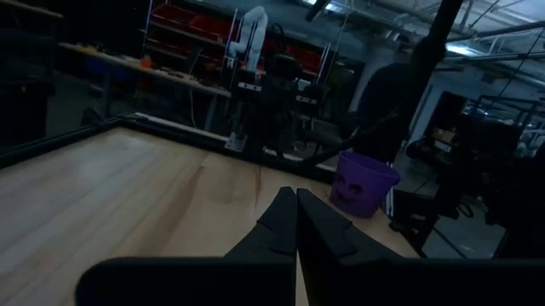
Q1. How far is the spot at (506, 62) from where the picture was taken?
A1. Approximately 4.890 m.

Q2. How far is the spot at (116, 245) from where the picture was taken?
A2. Approximately 0.331 m.

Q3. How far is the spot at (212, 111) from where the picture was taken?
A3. Approximately 3.185 m.

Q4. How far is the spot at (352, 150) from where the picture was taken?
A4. Approximately 0.771 m.

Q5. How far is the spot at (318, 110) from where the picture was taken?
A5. Approximately 0.598 m.

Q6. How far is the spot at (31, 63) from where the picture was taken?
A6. Approximately 3.192 m.

